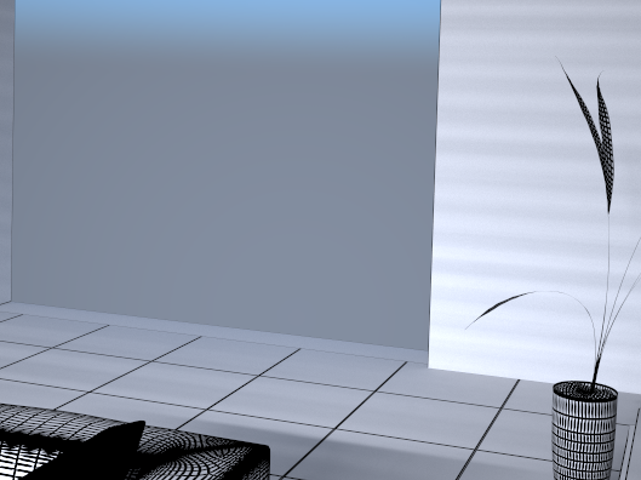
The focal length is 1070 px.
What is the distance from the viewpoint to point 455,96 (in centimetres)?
542

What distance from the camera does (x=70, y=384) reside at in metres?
5.14

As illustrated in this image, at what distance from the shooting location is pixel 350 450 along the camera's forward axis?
14.4ft

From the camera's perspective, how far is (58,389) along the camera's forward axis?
5.06 meters

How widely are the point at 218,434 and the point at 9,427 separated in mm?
1742

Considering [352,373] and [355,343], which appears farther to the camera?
[355,343]

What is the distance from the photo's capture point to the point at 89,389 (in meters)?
5.08

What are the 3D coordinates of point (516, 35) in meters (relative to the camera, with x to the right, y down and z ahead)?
(0.98, -1.02, 5.28)

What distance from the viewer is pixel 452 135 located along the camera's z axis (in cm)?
545

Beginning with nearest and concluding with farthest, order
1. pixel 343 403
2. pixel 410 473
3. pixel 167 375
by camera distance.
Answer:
1. pixel 410 473
2. pixel 343 403
3. pixel 167 375

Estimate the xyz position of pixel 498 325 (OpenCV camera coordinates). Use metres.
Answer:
(0.90, 0.43, 5.50)

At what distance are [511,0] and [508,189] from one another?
946 millimetres

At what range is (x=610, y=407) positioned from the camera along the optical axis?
145 inches

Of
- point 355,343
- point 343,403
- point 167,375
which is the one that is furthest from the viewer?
point 355,343

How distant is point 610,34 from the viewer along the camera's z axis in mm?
5126

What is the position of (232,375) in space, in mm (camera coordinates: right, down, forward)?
(-442, 668, 5402)

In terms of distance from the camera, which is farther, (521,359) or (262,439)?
(521,359)

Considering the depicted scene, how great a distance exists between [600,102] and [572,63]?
162 cm

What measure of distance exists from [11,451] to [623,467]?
170cm

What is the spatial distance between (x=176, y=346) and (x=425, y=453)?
1.98m

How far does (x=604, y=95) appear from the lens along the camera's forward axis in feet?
17.0

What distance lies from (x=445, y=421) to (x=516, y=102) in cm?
162
